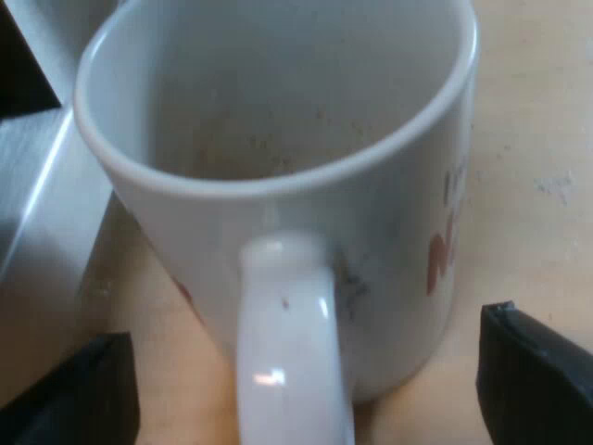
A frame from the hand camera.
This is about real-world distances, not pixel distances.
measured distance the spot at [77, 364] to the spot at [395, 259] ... 6.3 cm
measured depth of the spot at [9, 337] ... 14.8 cm
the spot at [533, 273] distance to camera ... 18.4 cm
